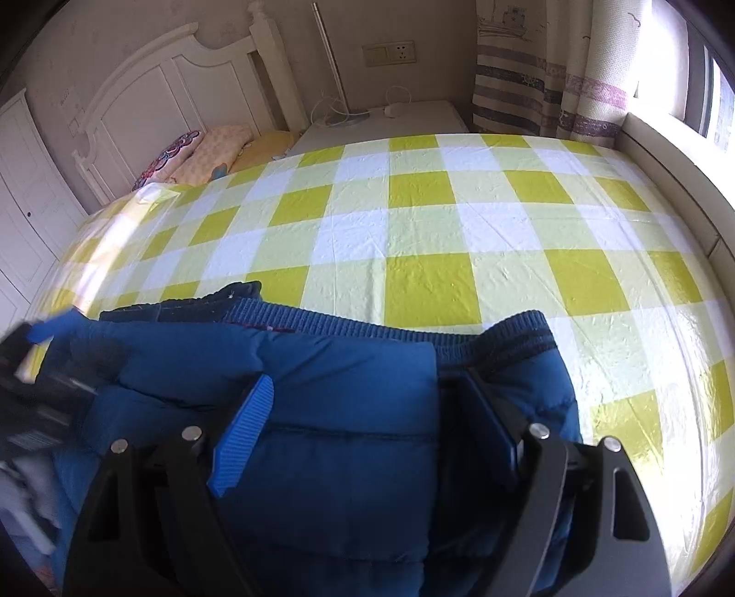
Please report the distance between the lens and the blue padded jacket near 340,381. A rough figure will do. Say it as you would aloud.
Eleven centimetres
Please report the distance between the lens and the bedside cabinet near 414,120. A rough figure will do. Say it as you would aloud.
Seventy centimetres
Please report the distance between the lens and the checked bedcover near 427,221. A rough figure will do. Say it as you would aloud.
Twenty-one centimetres
Please report the distance between the lens and the point at 481,375. A rough figure will do. Say it as you would aloud.
Eleven centimetres
Please report the distance between the lens and the point at 478,317. A rough figure will do. Say it as you would aloud.
Fifteen centimetres
Please report the distance between the lens and the point at 400,226. A rough figure will do. Say it as you would aloud.
Twenty-one centimetres
What distance is there between the checked bedcover near 427,221 and the blue padded jacket near 340,381? A rough figure will do. Say it as you would aloud.
Fourteen centimetres
Say whether the point at 553,120 is located less than 72 centimetres from the camera that shot this. Yes or no?
Yes
